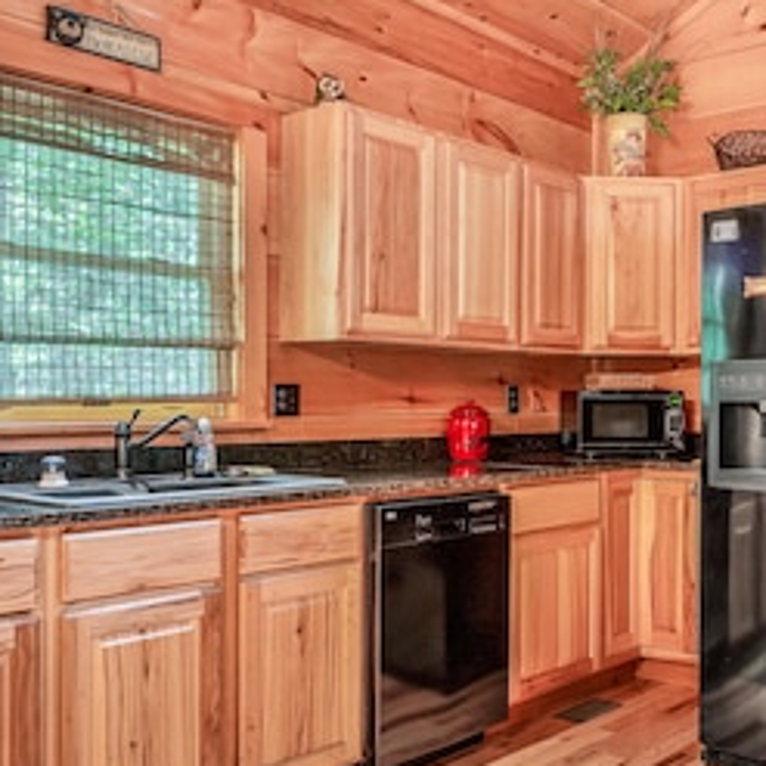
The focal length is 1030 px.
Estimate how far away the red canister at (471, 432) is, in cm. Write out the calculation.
Edge pixels: (468, 401), (468, 464)
True span ≈ 24.2 cm
Span in pixels = 464 − 401 = 63 px
Distance from the camera = focal length × true span ÷ span in pixels = 1030 × 24.2 ÷ 63 = 395.7 cm
